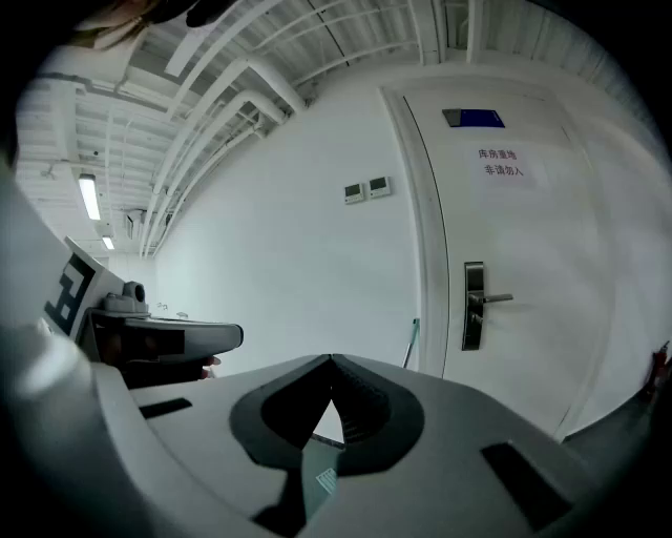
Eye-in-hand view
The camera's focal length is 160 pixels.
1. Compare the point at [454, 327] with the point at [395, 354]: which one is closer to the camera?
the point at [454, 327]
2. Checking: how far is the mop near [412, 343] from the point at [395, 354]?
roughly 90 mm
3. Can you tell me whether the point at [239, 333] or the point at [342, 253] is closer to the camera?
the point at [239, 333]
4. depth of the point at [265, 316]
roughly 870 mm
